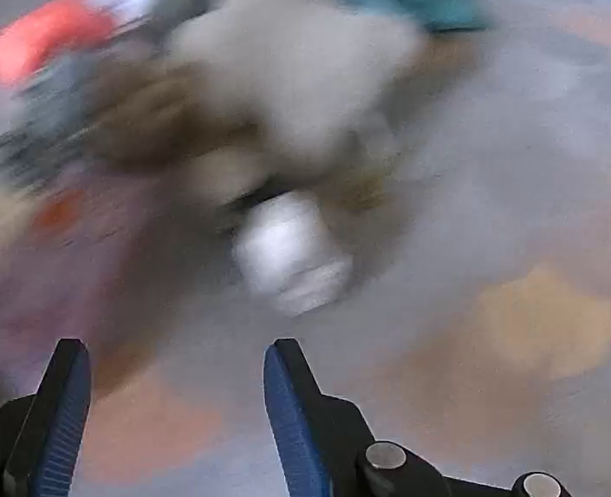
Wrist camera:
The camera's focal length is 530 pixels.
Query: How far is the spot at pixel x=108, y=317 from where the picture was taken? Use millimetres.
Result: 167 millimetres
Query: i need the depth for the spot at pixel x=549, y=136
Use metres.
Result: 0.22 metres
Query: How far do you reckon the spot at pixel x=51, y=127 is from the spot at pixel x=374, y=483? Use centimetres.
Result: 17 centimetres
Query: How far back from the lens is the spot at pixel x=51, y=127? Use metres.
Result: 0.18 metres
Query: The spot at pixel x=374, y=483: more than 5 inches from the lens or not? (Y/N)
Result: N
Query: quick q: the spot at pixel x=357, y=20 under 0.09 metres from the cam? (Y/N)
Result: N
